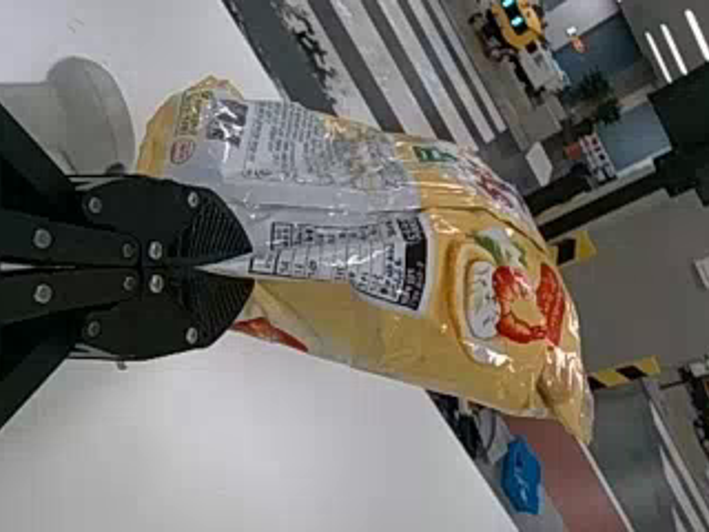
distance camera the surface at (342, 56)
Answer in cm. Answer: It's 272.7 cm away.
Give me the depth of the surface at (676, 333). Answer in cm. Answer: I'd say 187.4 cm.
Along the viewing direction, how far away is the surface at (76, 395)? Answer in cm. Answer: I'd estimate 32.1 cm.
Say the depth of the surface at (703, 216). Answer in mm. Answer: About 1727 mm.
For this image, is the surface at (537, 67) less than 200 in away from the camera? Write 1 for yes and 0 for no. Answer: 0
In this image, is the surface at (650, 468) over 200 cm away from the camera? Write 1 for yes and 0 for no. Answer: 1
